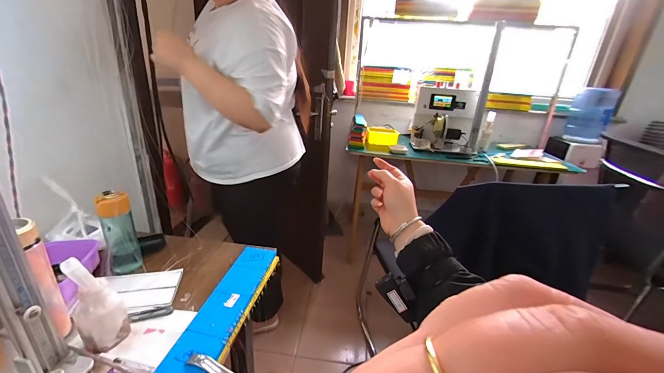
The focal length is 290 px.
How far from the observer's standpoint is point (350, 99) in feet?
6.292

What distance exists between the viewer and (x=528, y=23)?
1488 mm

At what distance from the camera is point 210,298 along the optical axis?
0.592 meters

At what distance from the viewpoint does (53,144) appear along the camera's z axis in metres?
0.795

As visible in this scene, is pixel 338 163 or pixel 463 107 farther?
pixel 338 163

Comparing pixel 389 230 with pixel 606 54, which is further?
pixel 606 54

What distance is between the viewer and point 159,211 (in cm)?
121.3

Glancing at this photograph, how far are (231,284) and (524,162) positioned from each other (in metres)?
1.566

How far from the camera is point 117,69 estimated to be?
934 millimetres

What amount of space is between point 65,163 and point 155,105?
88.6cm

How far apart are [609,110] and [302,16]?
1863mm

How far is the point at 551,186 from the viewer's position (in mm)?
683

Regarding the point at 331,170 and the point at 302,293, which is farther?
the point at 331,170

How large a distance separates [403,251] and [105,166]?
0.986 metres

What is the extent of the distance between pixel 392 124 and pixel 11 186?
198.3 centimetres

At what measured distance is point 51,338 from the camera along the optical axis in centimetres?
44.4

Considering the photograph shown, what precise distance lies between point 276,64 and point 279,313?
1.121 meters

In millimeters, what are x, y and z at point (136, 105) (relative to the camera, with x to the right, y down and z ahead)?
(-691, -286, 1035)

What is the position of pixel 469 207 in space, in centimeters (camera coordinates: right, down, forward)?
(35.2, 5.3, 75.2)

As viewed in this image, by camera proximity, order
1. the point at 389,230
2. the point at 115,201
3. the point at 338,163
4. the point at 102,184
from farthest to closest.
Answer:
the point at 338,163
the point at 102,184
the point at 115,201
the point at 389,230

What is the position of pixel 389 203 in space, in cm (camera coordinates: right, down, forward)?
(9.3, 2.7, 47.9)

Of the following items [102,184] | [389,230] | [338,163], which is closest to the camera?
[389,230]

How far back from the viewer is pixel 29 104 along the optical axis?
724 millimetres
